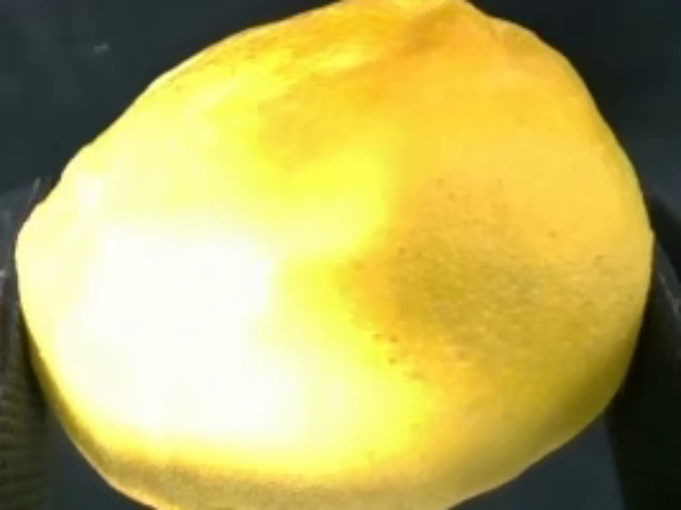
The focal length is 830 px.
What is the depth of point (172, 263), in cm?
8.1
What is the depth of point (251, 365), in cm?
7.9
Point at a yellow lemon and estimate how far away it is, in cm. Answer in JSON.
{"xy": [335, 253], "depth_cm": 7.7}
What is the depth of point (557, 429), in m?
0.09
